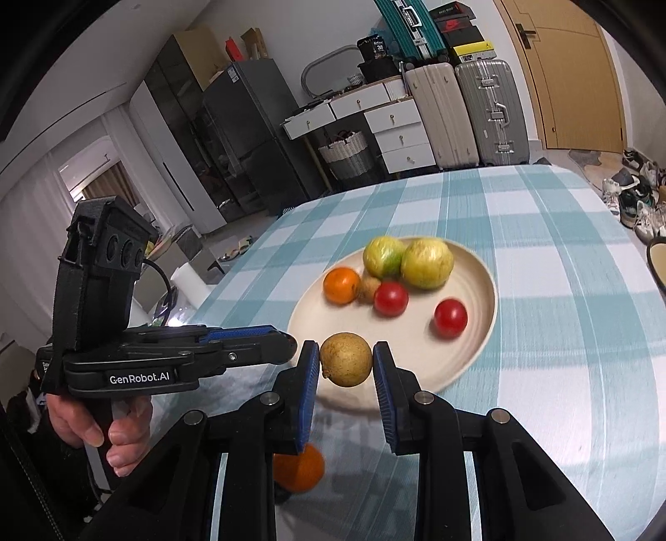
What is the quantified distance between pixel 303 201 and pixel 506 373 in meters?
2.119

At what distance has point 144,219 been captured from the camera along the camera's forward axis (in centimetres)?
15.0

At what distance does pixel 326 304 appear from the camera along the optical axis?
0.937 feet

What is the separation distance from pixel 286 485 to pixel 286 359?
90 mm

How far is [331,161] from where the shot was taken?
170.4 cm

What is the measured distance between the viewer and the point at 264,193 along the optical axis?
2156 mm

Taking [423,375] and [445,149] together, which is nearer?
[423,375]

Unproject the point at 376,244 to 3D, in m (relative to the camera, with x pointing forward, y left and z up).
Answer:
(0.255, -0.031, 0.044)

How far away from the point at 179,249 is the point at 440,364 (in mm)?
1360

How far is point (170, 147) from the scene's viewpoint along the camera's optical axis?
2.138 meters

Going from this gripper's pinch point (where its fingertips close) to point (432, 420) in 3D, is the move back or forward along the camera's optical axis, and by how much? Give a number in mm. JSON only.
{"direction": "back", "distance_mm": 66}

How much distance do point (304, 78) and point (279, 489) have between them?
7.886 feet

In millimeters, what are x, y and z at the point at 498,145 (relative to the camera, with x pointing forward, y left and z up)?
(1150, -918, 857)

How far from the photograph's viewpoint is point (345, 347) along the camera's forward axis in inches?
4.63

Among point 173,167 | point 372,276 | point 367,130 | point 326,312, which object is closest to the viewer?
point 372,276

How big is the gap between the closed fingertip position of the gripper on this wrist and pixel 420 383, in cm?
8.0

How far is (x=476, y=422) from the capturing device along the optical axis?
0.065 meters

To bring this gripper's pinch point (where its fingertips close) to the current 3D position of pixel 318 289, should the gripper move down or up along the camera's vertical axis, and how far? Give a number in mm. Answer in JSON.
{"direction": "up", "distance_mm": 36}

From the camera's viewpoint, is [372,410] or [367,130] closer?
[372,410]

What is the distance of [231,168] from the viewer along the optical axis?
7.200ft

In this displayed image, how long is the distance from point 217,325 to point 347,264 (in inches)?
9.32

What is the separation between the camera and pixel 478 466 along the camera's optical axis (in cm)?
5.5

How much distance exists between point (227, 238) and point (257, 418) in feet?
9.379

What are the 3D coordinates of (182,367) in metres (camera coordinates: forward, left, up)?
(0.108, 0.084, -0.041)

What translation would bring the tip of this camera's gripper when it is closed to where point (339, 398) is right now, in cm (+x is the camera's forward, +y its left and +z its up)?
(4.6, 0.6, -4.5)

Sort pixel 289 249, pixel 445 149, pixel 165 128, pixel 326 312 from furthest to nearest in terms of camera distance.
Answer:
pixel 165 128 > pixel 445 149 > pixel 289 249 > pixel 326 312

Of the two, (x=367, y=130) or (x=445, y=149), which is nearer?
(x=445, y=149)
